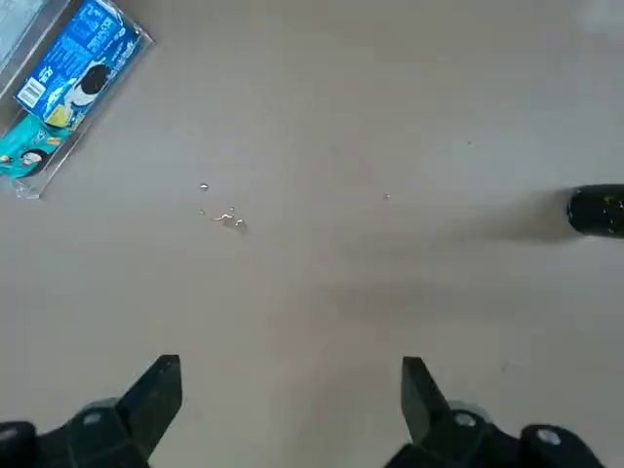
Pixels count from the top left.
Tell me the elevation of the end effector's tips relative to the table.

47.4 cm

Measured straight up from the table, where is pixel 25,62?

7.2 cm

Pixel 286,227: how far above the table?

0.0 cm

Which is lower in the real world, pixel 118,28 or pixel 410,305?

pixel 410,305

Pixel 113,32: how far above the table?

6.2 cm

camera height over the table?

62.3 cm

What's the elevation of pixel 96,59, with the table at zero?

6.1 cm

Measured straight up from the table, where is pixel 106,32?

6.3 cm

